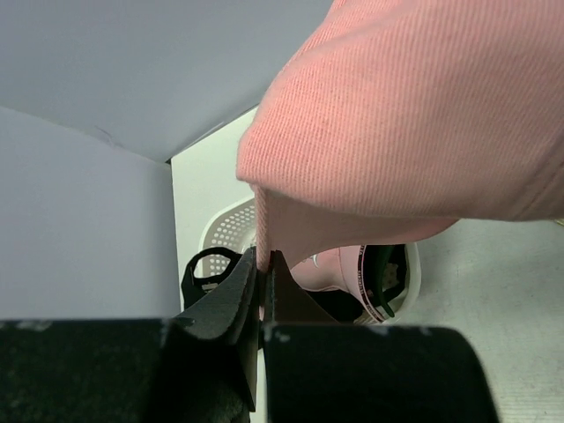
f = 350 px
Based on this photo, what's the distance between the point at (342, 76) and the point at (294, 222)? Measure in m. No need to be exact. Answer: It comes to 0.07 metres.
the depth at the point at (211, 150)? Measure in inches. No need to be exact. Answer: Roughly 30 inches.
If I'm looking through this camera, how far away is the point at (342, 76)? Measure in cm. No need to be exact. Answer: The depth is 9 centimetres.
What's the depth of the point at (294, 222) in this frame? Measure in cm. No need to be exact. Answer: It's 15 centimetres away.
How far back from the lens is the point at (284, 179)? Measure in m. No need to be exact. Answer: Approximately 0.10 metres.
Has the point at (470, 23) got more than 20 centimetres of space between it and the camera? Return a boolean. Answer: False
